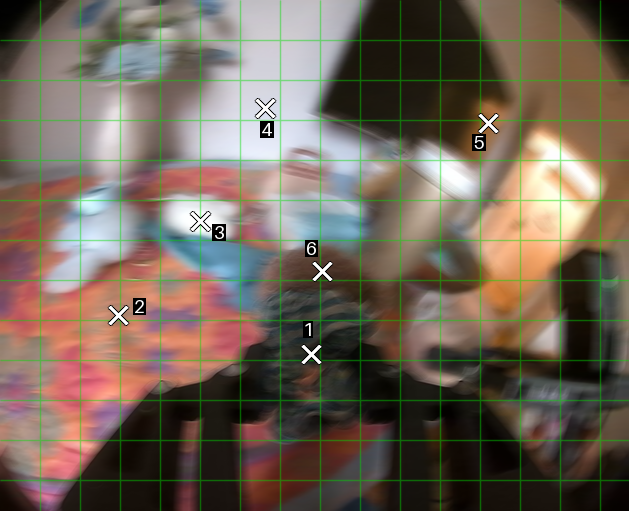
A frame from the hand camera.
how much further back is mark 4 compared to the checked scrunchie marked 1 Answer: ~34.2 cm.
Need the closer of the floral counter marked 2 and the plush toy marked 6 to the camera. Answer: The plush toy.
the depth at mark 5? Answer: ~67.0 cm.
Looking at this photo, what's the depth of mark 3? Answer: ~23.6 cm.
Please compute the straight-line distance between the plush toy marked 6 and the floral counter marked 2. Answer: ~18.4 cm.
